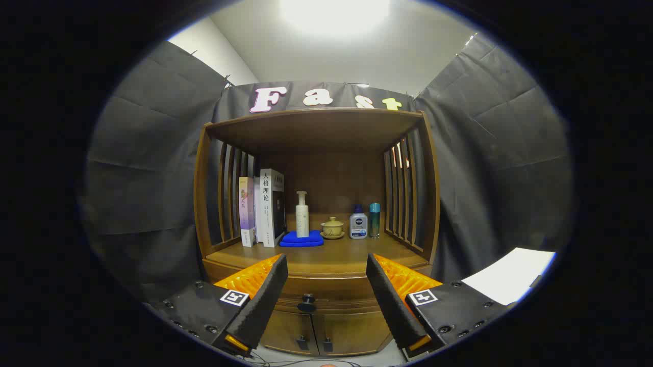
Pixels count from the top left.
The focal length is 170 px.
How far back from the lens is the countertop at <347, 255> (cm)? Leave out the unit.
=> 38.9
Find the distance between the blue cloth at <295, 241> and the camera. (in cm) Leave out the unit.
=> 46.8
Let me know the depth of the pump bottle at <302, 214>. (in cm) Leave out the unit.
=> 54.2
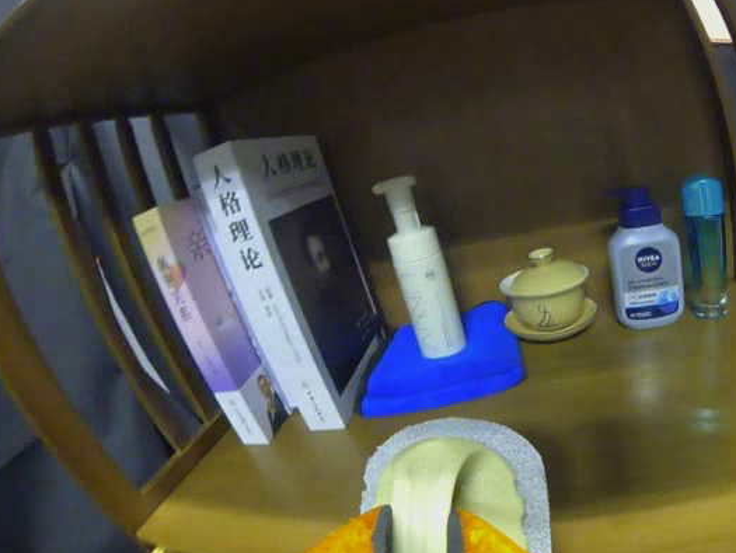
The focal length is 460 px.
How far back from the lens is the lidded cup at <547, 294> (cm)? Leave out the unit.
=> 35.8
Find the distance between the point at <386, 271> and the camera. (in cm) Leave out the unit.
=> 49.6
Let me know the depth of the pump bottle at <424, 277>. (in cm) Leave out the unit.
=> 38.0
